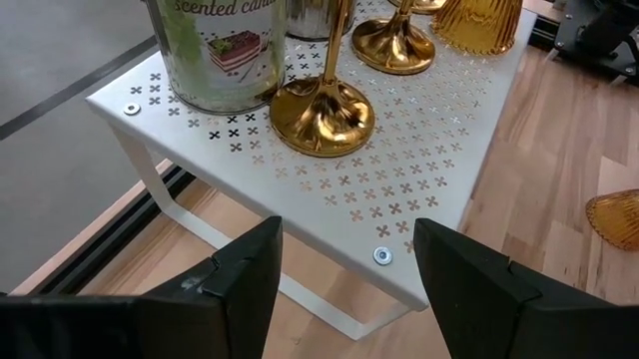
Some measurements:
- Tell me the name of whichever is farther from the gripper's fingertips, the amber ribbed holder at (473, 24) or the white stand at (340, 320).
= amber ribbed holder
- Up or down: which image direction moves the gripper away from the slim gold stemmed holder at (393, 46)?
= down
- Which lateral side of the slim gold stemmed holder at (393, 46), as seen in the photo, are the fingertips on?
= left
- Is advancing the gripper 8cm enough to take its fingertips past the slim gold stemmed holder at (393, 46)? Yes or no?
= no
